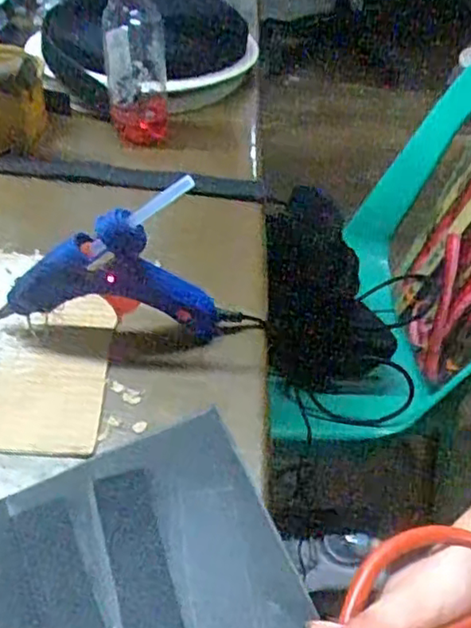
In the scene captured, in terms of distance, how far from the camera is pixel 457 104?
3.057ft

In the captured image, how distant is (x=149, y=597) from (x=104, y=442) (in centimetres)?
9.3

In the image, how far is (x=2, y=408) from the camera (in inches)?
14.98

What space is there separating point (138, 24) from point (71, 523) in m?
0.43

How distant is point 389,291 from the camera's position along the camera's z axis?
2.882 ft

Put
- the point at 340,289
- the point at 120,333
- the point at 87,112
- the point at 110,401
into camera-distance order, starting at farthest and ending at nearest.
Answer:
the point at 340,289
the point at 87,112
the point at 120,333
the point at 110,401

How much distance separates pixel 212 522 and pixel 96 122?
0.43 metres

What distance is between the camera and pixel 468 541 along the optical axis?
311 millimetres

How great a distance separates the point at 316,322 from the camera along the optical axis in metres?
0.77

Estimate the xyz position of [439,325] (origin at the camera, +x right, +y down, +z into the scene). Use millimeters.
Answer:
(253, 14, 795)

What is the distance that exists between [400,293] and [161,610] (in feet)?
2.11

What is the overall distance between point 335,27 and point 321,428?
3.804ft

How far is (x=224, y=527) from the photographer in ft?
1.07

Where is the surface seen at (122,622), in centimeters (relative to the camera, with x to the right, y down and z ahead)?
(-5.2, 14.1, 29.3)

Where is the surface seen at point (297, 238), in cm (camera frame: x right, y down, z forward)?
(7.2, -8.9, 73.7)

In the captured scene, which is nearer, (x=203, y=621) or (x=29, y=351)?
(x=203, y=621)

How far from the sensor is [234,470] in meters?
0.34

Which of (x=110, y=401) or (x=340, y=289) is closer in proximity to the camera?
(x=110, y=401)

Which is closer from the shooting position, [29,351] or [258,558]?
[258,558]

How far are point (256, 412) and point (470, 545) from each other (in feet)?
0.45

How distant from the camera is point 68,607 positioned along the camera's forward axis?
295mm

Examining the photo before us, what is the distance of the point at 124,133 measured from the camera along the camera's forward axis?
0.61 meters

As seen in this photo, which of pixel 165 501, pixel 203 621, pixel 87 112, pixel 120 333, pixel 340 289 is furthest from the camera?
pixel 340 289
